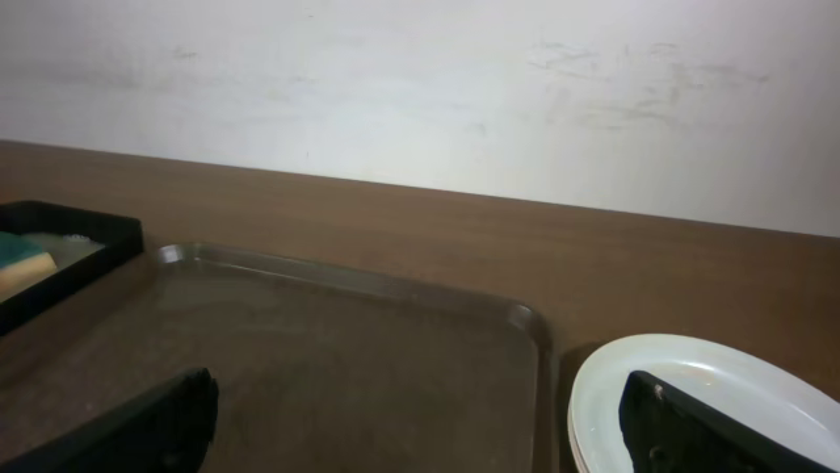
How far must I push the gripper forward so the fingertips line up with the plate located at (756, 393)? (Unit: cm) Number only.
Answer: 15.6
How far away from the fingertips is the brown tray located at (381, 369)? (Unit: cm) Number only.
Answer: 23.9
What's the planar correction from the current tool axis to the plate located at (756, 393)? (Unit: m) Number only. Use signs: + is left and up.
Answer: [-0.241, -0.155]
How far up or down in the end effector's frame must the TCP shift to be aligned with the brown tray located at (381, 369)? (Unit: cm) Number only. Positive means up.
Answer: -15.6
